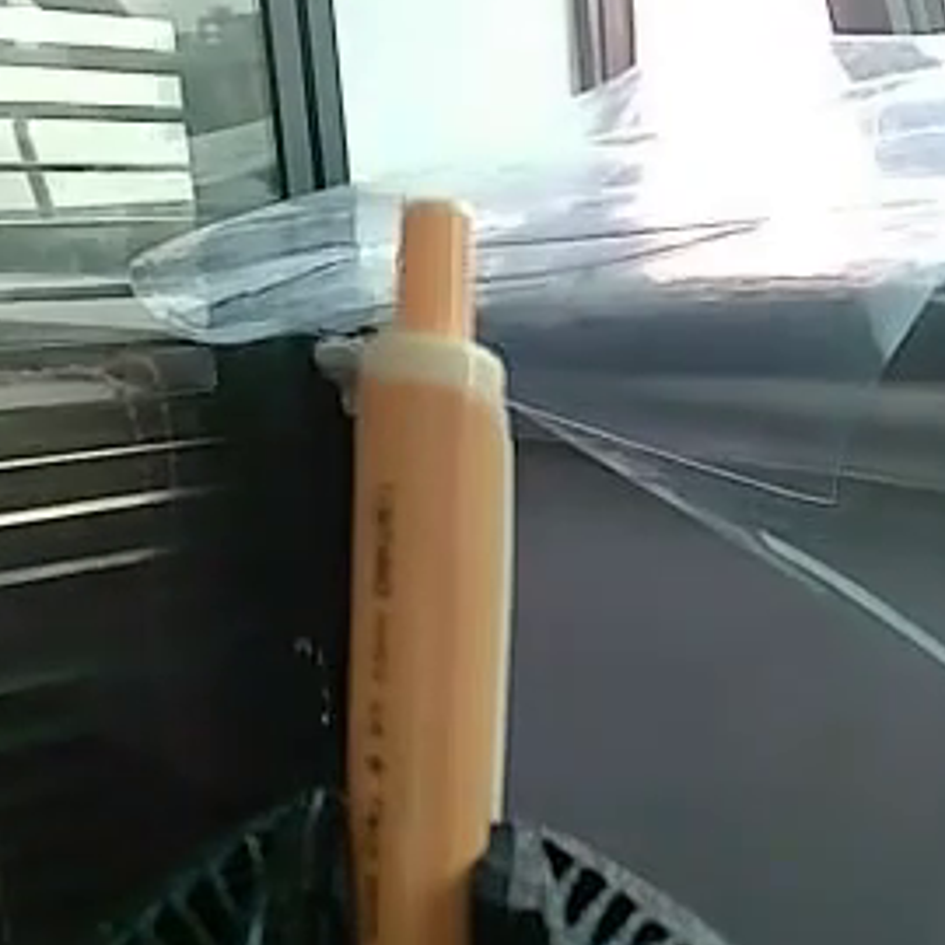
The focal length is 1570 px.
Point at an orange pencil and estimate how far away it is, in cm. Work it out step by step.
Pixel: (432, 572)
Endpoints: (352, 824), (488, 829)
Span in pixels = sqrt((488 - 352)^2 + (829 - 824)^2) = 136 px
Physical span: about 1.1 cm
Distance from the camera = focal length * physical span / span in pixels = 1570 * 1.1 / 136 = 12.7 cm
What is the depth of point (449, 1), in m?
0.681
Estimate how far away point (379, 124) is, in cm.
66.6
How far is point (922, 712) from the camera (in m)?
0.499
